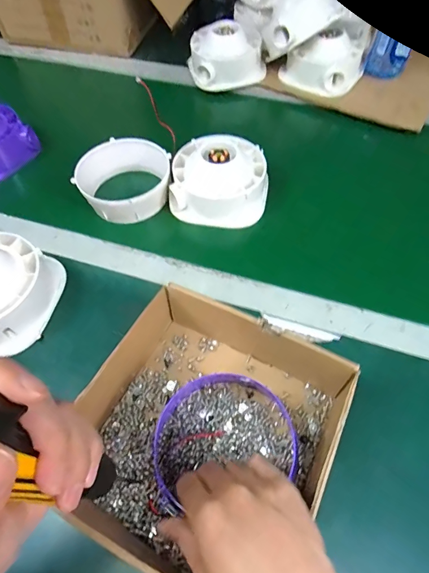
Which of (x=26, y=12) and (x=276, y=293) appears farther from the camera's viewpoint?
(x=26, y=12)

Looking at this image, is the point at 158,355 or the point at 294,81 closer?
the point at 158,355

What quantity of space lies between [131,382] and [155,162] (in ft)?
1.198

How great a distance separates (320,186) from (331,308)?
36.3 cm

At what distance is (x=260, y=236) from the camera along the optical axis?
0.771 meters

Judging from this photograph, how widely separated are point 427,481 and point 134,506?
259 millimetres

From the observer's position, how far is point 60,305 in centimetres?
43.6

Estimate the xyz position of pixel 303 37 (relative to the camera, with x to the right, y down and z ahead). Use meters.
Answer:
(0.149, -0.413, 0.610)

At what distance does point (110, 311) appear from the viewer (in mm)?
432

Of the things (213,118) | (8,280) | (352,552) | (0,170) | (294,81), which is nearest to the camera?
(352,552)

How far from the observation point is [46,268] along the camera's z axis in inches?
17.94

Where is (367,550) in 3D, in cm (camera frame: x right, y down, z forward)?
(12.6, 21.6, 30.1)

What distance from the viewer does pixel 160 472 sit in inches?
12.96

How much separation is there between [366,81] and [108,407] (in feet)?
2.243

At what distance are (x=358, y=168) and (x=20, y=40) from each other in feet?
2.395

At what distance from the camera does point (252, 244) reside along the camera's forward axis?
775mm

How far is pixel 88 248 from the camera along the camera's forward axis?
1.591ft

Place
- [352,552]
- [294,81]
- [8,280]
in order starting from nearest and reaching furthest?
1. [352,552]
2. [8,280]
3. [294,81]

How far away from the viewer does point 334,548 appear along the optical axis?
0.304 m

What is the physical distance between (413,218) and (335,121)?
0.221m

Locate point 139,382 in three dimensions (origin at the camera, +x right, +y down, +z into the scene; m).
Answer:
(-0.077, 0.098, 0.377)

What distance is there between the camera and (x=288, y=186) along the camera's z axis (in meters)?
0.736
